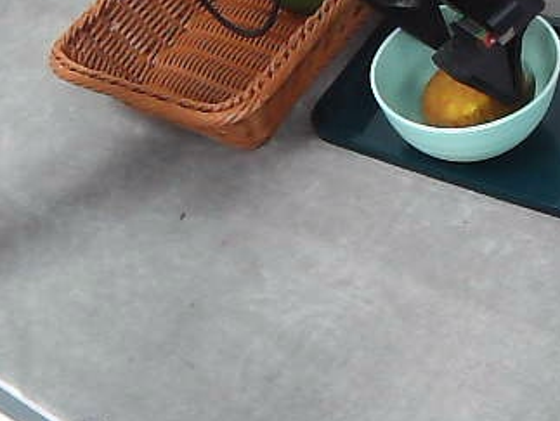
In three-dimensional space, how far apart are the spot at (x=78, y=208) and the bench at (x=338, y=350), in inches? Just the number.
9.4

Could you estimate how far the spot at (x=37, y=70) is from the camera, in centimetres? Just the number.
71.3

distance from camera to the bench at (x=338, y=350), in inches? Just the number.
17.7

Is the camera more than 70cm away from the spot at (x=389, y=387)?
nope

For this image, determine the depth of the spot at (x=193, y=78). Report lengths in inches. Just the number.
24.8

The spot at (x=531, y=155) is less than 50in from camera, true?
yep

